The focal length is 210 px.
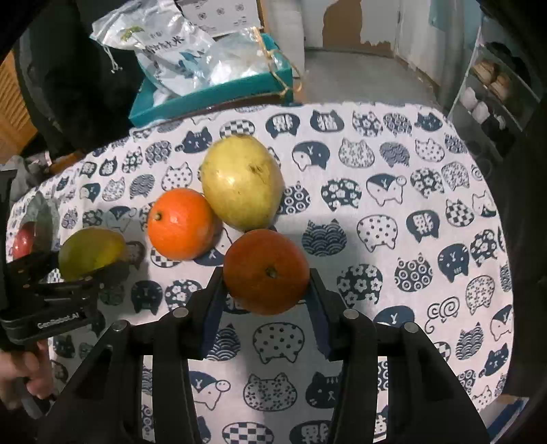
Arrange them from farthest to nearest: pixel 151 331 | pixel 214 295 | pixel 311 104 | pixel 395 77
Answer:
pixel 395 77 → pixel 311 104 → pixel 214 295 → pixel 151 331

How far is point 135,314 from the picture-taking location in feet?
0.56

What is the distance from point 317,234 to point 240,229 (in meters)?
0.07

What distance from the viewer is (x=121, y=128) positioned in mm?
570

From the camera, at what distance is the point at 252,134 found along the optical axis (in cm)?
22.5

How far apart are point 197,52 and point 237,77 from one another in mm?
158

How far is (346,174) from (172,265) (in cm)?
19.6

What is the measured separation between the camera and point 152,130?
0.814 ft

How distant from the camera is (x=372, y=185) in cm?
19.3

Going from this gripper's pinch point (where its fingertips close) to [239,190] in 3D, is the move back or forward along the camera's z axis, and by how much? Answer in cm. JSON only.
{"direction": "forward", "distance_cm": 1.9}

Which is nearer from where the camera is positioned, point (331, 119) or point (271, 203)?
point (271, 203)

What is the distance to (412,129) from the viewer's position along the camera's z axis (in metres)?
0.20

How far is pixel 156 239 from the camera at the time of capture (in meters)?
0.16

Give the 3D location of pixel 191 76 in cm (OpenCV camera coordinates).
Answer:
(-16.3, -32.3, 36.9)

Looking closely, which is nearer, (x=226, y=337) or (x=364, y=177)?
(x=226, y=337)

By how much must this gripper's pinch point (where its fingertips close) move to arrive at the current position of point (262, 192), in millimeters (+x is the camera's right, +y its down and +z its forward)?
(-3, -58, 25)

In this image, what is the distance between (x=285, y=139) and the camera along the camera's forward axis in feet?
0.71

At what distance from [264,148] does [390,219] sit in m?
0.14

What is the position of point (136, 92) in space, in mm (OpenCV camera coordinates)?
(-356, -359, 427)

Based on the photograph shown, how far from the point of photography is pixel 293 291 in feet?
0.31

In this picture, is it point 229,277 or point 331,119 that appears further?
point 331,119

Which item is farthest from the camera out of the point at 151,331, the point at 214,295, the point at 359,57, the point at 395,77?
the point at 359,57

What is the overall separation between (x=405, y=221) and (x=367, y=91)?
3.295ft

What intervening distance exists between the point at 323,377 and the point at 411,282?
4.34 inches

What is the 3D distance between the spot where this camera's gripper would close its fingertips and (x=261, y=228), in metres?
0.05

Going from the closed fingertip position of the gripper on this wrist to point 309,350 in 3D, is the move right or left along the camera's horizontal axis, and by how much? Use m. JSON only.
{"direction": "right", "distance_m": 0.035}

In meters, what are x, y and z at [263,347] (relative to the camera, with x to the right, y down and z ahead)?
(-0.001, 0.102, 0.149)
